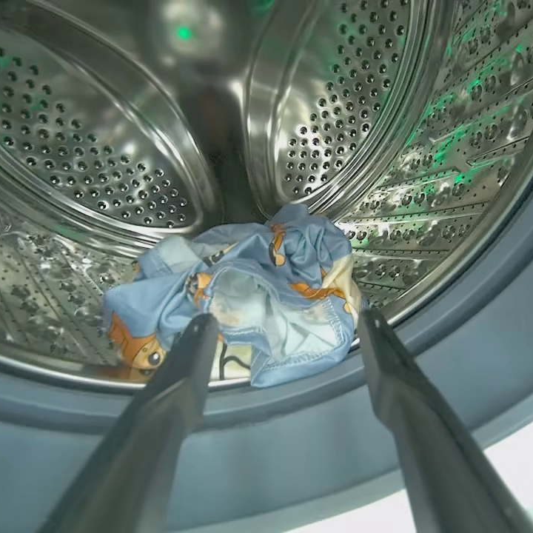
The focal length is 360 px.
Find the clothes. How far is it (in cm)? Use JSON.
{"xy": [246, 296], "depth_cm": 20.3}
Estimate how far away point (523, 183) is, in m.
0.16
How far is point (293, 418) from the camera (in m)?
0.19
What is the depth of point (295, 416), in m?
0.19
